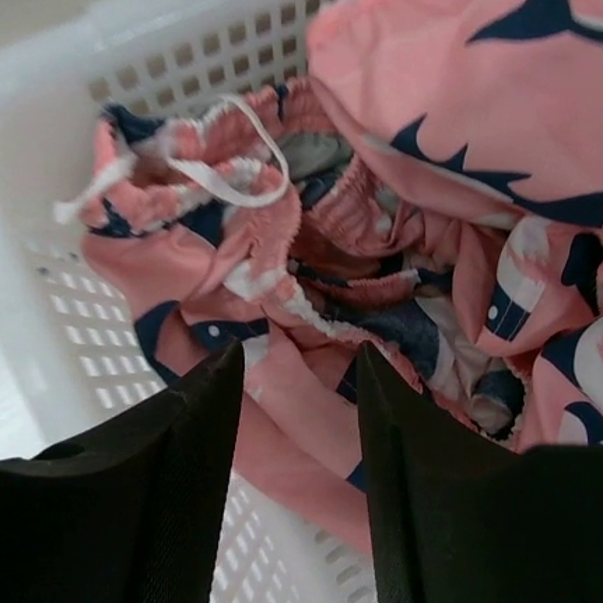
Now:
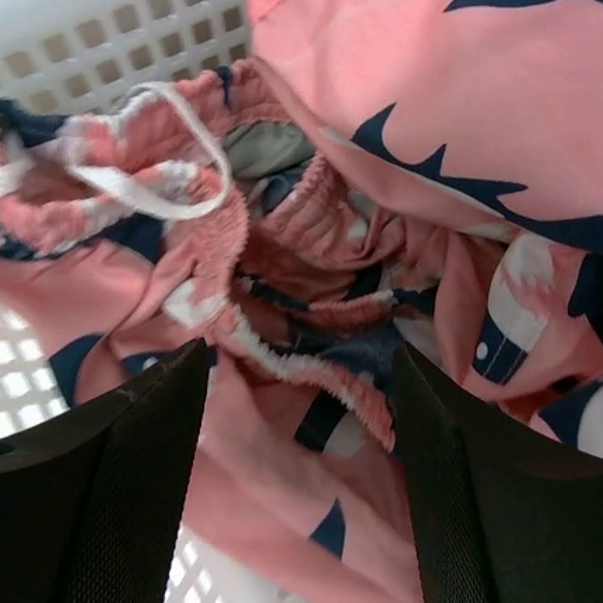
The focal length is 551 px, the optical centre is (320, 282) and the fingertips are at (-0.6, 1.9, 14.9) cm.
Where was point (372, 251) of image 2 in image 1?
[396, 241]
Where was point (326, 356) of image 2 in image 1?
[361, 325]
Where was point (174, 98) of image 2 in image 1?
[245, 109]
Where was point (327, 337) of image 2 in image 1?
[357, 313]
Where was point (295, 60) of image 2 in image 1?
[346, 80]
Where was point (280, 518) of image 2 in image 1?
[323, 461]
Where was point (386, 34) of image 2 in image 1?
[419, 60]
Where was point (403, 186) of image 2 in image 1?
[428, 182]
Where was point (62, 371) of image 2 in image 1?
[145, 332]
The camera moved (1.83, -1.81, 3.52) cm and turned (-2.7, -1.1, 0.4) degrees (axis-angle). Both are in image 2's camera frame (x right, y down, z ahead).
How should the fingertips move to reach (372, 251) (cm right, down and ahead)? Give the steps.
Match in image 1: (396, 241)
Lens distortion: small
With the camera's turn undone = (396, 241) rotated by (2.7, 1.1, -0.4) degrees = (407, 214)
Parallax in y = 214 - 251 = -37 px
Pixels from centre = 214 - 282 = -68 px
Depth = (focal length * move down - pixels from centre * move ahead) / parallax = (551 * (-1.81) - (-68) * 3.52) / (-37) = (-997.31 - (-239.36)) / (-37) = -757.95 / (-37) = 20.5 cm
Right of the camera = (x - centre x) * depth / focal length = (372 - 320) * 20.5 / 551 = 1.9 cm
Down from the camera = (y - centre y) * depth / focal length = (251 - 282) * 20.5 / 551 = -1.2 cm
Offset = (right, down, depth) - fingertips = (1.9, -1.2, 20.5) - (-0.6, 1.9, 14.9) = (2.5, -3.1, 5.6) cm
Would closing now pinch that exact spot? no
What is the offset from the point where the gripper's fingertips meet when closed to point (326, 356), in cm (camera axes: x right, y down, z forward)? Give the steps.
Match in image 1: (361, 325)
Lens distortion: small
With the camera's turn undone = (361, 325) rotated by (2.7, 1.1, -0.4) degrees = (372, 299)
Parallax in y = 299 - 356 = -57 px
Pixels from centre = 299 - 282 = 17 px
Depth = (focal length * move down - pixels from centre * move ahead) / parallax = (551 * (-1.81) - 17 * 3.52) / (-57) = (-997.31 - 59.84) / (-57) = -1057.15 / (-57) = 18.5 cm
Right of the camera = (x - centre x) * depth / focal length = (326 - 320) * 18.5 / 551 = 0.2 cm
Down from the camera = (y - centre y) * depth / focal length = (356 - 282) * 18.5 / 551 = 2.5 cm
Offset = (right, down, depth) - fingertips = (0.2, 2.5, 18.5) - (-0.6, 1.9, 14.9) = (0.8, 0.6, 3.6) cm
Would closing now pinch that exact spot? no
